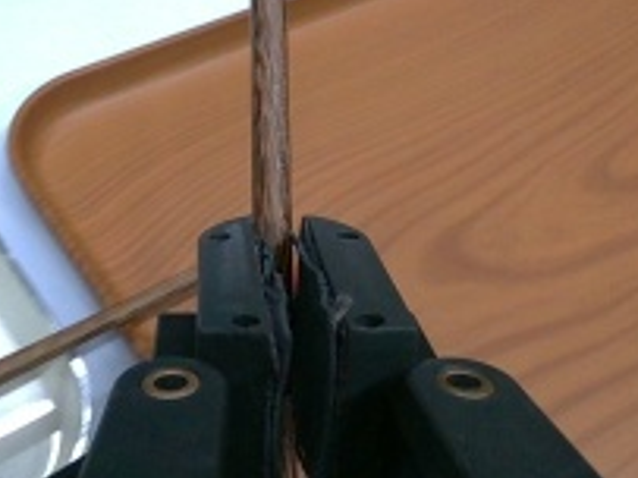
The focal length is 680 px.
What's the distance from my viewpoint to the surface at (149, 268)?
around 19.0 centimeters
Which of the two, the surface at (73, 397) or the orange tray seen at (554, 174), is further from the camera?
the orange tray seen at (554, 174)
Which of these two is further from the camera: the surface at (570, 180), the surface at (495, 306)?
the surface at (570, 180)
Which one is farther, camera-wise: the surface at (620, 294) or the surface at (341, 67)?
the surface at (341, 67)
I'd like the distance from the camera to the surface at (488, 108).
around 26.2 centimeters
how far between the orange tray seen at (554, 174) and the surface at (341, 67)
around 8.4 centimeters
